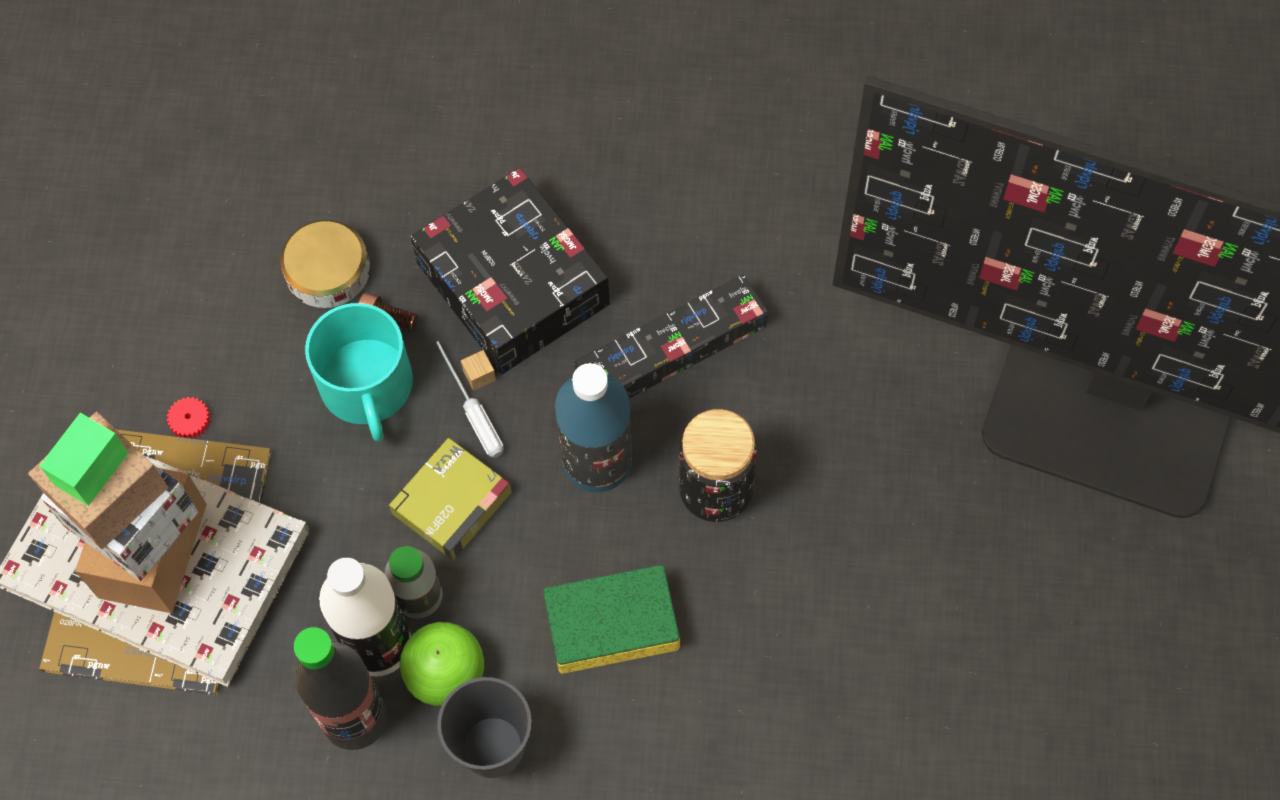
What distance separates the monitor located at (1073, 289) from the camera? Reply in plain English.
Answer: That's 1.8 m.
What is the distance between the camera and the cup located at (485, 726)? Reply in plain English.
Answer: Approximately 1.8 m.
the depth at the point at (1005, 110)? Reply in plain English.
Answer: Estimated at 2.1 m.
What is the depth value of the bottle located at (414, 582)? Reply in plain English.
Answer: The bottle located at (414, 582) sits about 1.8 m away.
